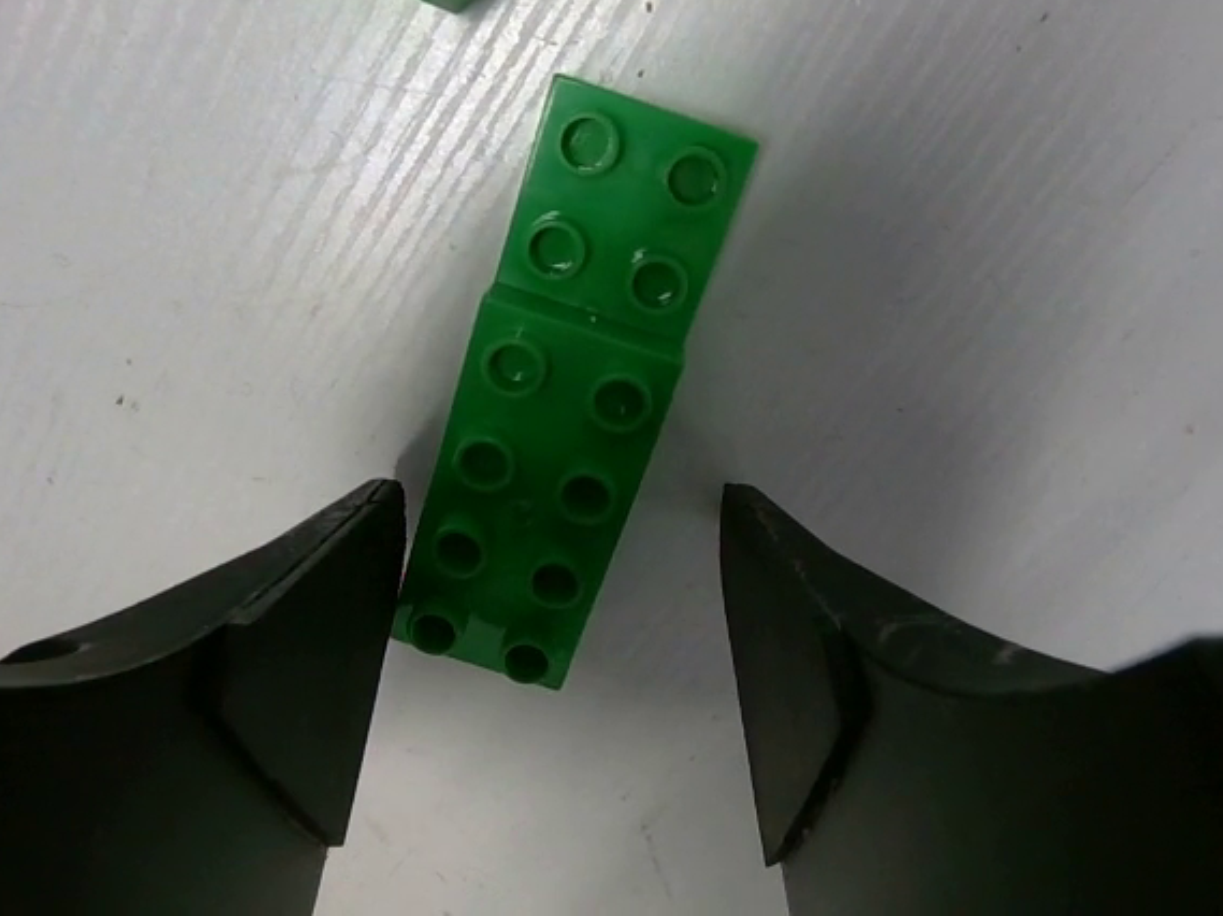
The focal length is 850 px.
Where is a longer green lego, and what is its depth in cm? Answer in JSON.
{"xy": [630, 194], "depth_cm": 12.2}
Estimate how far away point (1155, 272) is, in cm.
13.1
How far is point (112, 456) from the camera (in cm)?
15.7
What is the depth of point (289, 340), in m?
0.15
